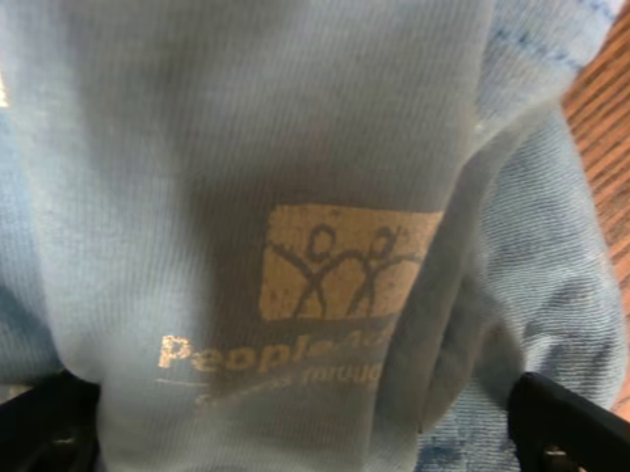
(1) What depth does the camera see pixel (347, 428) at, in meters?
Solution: Approx. 0.083m
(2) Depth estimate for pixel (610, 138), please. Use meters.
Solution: Approx. 0.087m
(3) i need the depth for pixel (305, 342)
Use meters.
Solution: Approx. 0.075m
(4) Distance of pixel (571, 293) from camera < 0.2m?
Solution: Yes
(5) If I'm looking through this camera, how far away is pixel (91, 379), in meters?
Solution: Approx. 0.075m
